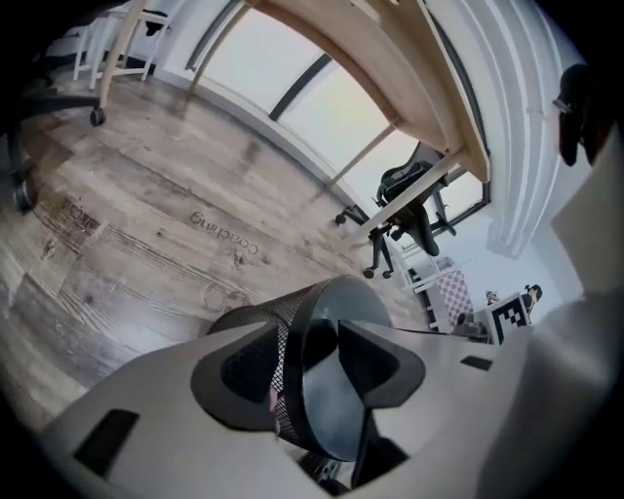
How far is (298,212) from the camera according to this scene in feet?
2.182

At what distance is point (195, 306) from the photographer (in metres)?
0.241

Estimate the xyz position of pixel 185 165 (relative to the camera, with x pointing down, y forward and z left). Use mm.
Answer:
(-270, 350, 387)

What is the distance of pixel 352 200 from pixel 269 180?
0.820 metres

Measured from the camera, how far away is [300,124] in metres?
1.011

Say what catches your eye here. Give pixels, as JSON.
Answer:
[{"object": "mesh wall", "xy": [283, 313]}]

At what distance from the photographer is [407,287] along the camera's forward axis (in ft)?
4.382

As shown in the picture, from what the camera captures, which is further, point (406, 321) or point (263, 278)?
point (406, 321)

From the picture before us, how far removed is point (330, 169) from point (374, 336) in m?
1.418

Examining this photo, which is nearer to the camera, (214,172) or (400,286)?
(214,172)

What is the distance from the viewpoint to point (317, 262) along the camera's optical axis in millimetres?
584

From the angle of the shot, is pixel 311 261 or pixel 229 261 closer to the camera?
pixel 229 261

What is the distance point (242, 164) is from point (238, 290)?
52.9cm

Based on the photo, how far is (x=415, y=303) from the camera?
162.2cm

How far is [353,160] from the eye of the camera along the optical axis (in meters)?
0.928

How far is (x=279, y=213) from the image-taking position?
564 mm

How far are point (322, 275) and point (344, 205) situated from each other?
86.6cm

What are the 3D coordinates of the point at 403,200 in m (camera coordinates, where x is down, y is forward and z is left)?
(-0.191, 0.495, -0.366)
